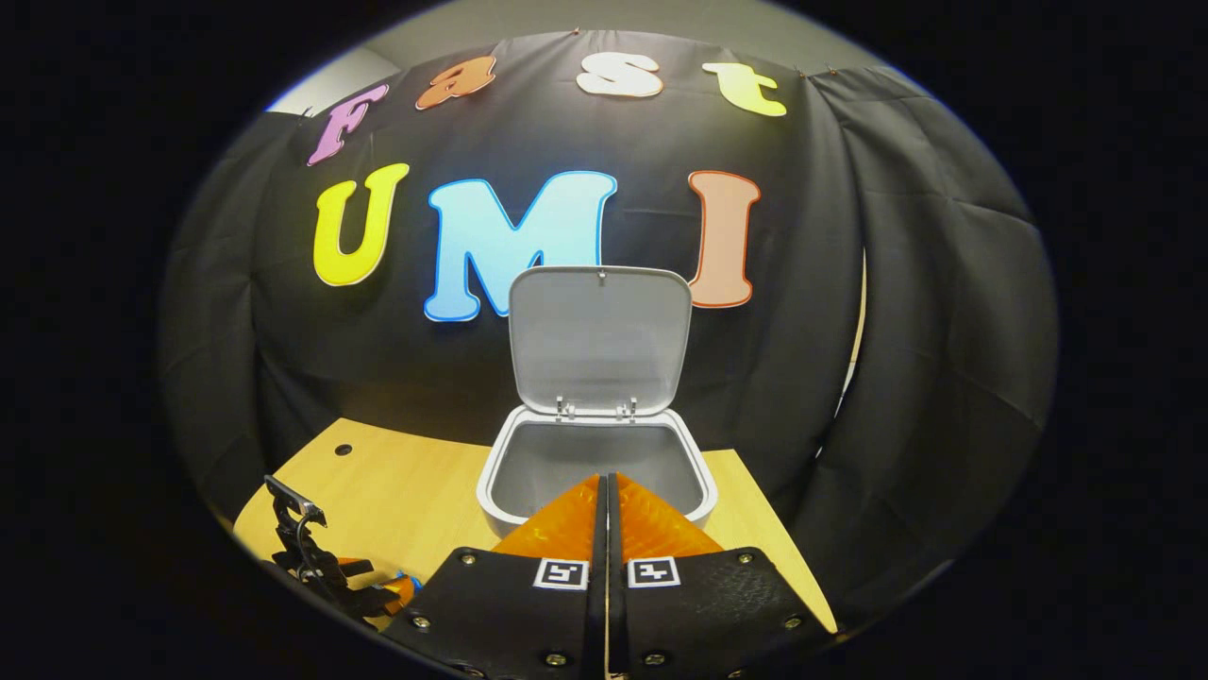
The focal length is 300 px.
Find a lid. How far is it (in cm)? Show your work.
Position in the image: (597, 317)
Edges: (511, 340), (686, 340)
Size in the image = 686 - 511 = 175 px
Real size ≈ 19.7 cm
Distance from the camera = focal length × real size / size in the image = 300 × 19.7 / 175 = 33.8 cm
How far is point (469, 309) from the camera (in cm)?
49.2
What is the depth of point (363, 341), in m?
0.509
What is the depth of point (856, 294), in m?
0.439
